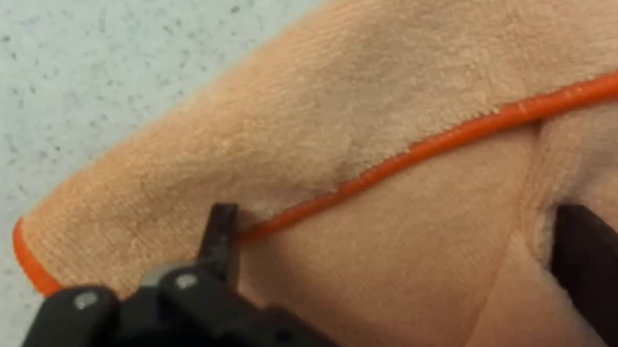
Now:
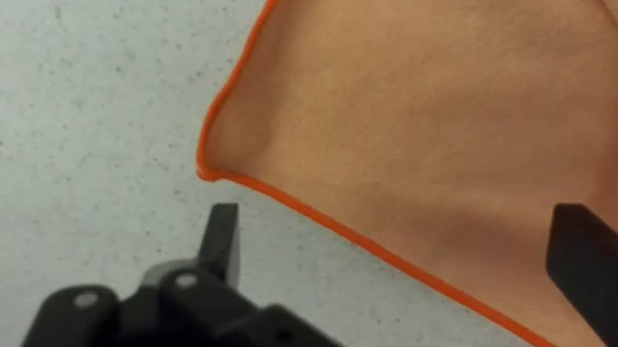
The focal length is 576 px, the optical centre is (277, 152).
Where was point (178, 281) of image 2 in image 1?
on the gripper
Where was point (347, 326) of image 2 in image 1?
hidden
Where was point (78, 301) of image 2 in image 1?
on the gripper
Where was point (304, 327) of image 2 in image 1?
on the gripper
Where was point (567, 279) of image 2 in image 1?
on the gripper
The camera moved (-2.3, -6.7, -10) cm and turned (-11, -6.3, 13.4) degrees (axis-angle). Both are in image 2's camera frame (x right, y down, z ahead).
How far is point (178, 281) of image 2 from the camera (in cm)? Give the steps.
Same point in image 1: it moves with the camera, so can't triangulate
Depth: about 11.5 cm
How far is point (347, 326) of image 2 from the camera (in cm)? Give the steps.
Same point in image 1: hidden, so can't triangulate
Depth: about 29.3 cm
